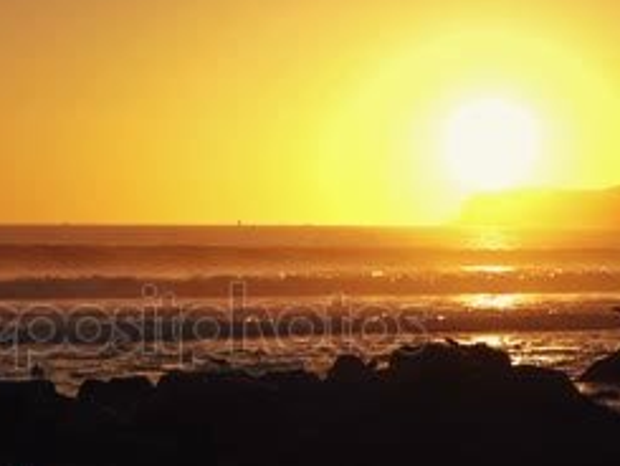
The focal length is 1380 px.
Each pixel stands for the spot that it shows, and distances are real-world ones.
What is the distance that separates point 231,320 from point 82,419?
24.1 m

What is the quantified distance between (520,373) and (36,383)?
18.2ft

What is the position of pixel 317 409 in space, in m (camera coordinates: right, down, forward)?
(0.07, 1.75, 13.92)

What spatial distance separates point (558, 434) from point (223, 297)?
4052cm

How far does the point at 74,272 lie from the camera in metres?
69.0

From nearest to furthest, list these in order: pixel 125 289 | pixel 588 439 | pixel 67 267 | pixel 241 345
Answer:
1. pixel 588 439
2. pixel 241 345
3. pixel 125 289
4. pixel 67 267

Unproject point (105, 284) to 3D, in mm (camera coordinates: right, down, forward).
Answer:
(-8140, 2084, 54443)

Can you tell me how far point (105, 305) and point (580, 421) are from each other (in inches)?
1327

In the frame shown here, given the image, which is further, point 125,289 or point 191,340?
point 125,289

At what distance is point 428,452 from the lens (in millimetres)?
12196

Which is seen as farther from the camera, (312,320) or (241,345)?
(312,320)

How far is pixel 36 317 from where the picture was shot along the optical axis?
3928 centimetres

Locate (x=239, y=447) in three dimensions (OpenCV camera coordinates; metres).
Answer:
(-0.69, 2.06, 13.36)

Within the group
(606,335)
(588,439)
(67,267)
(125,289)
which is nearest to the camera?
(588,439)

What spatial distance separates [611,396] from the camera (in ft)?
67.9

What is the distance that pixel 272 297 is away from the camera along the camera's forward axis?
173 feet

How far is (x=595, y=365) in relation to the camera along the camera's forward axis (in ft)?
75.8

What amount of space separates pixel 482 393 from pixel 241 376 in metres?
4.16

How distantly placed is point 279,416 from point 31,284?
133 feet

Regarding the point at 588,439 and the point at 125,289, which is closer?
the point at 588,439

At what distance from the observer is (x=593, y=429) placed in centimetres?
1230

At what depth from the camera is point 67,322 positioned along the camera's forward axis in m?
38.2

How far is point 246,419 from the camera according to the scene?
14.0 metres
